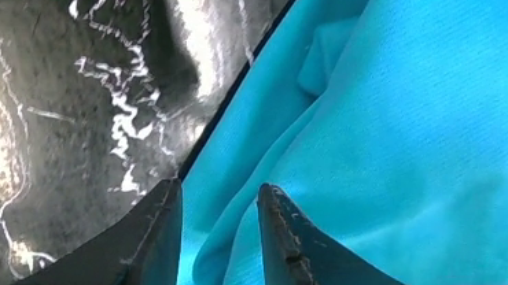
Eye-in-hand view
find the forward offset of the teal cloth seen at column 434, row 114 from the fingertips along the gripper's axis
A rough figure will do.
0.03 m along the approach axis.

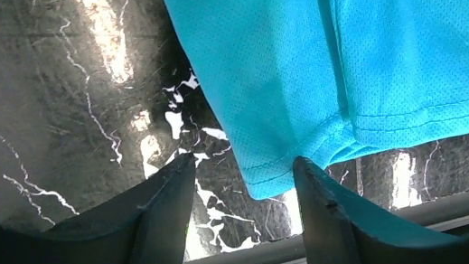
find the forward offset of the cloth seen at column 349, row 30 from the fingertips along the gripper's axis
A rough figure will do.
0.03 m along the approach axis.

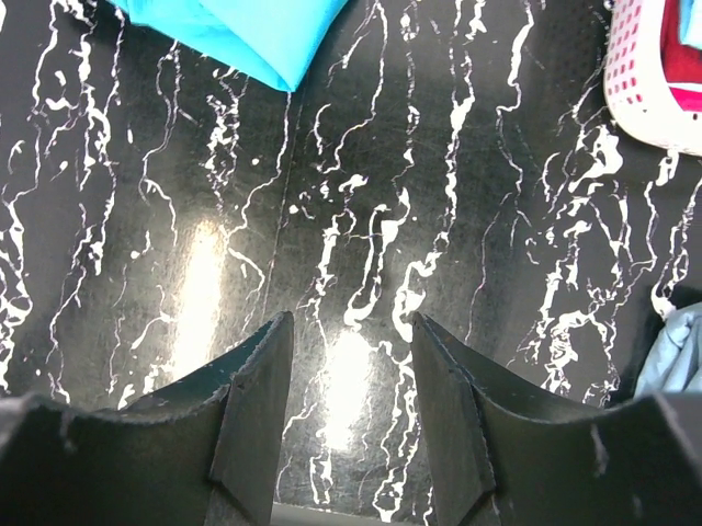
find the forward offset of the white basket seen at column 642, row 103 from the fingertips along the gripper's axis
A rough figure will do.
0.19 m along the approach axis.

